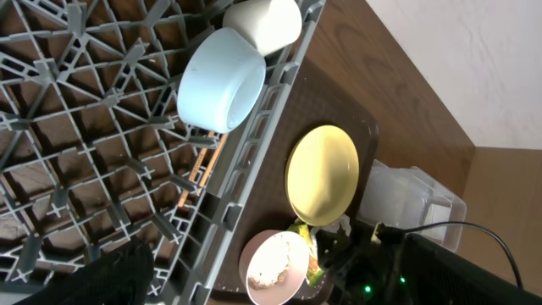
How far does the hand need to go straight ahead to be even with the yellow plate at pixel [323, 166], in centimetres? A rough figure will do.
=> about 38 centimetres
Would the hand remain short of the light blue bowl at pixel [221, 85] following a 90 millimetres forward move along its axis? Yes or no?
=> yes
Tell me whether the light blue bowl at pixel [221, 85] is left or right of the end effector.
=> left
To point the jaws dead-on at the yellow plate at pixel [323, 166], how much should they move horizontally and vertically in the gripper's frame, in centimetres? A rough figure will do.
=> 9 centimetres to the right, then 18 centimetres down
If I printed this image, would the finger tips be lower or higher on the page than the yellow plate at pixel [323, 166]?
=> lower
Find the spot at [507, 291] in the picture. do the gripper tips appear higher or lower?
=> higher
